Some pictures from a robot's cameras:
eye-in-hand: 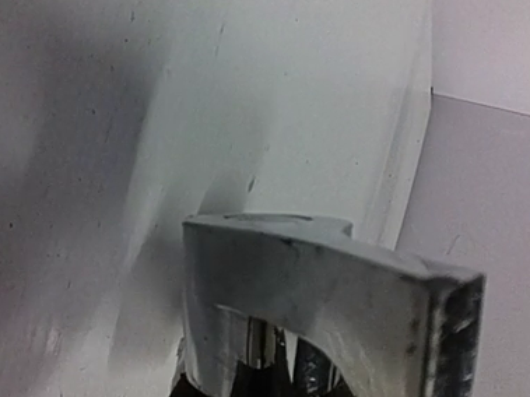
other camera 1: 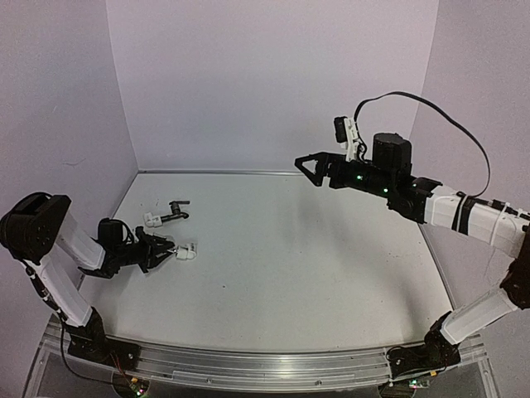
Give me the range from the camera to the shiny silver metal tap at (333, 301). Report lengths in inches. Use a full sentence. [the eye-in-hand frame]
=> The camera sees the shiny silver metal tap at (333, 301) at a depth of 2.6 in.
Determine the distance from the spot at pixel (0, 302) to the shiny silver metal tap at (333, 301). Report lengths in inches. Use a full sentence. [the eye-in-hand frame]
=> The spot at pixel (0, 302) and the shiny silver metal tap at (333, 301) are 2.4 in apart.
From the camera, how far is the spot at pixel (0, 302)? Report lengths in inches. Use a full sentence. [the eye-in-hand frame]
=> The spot at pixel (0, 302) has a depth from the camera of 3.2 in.
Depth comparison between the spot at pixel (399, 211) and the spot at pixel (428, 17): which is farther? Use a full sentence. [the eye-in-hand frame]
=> Between the spot at pixel (428, 17) and the spot at pixel (399, 211), the one that lies farther from the camera is the spot at pixel (399, 211).
